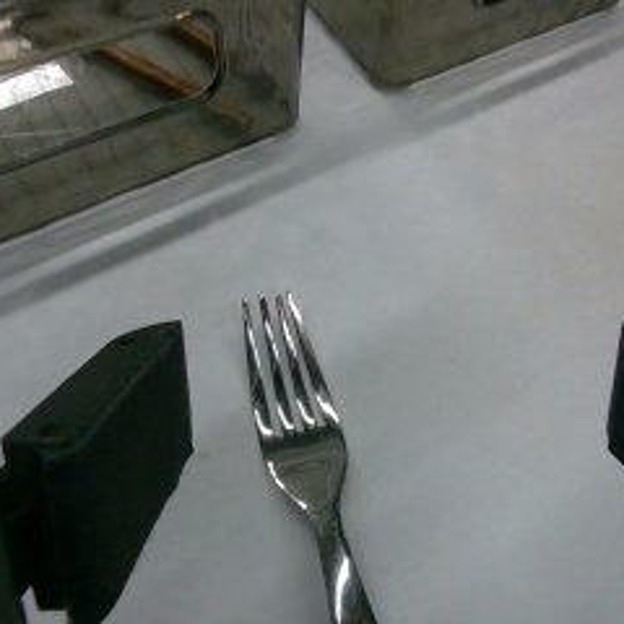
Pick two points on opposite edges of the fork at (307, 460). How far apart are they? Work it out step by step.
Real size ≈ 2.3 cm
Edges: (268, 470), (347, 452)
Apparent size = √((347 − 268)² + (470 − 452)²) = 81 px
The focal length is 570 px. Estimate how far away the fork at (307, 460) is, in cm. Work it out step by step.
Depth = focal length × real size / apparent size = 570 × 2.3 / 81 = 16.2 cm
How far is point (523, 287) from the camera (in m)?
0.201
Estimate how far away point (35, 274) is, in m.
0.181
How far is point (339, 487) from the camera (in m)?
0.160
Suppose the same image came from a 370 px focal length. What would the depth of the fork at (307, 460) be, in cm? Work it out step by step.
Depth = focal length × real size / apparent size = 370 × 2.3 / 81 = 10.5 cm
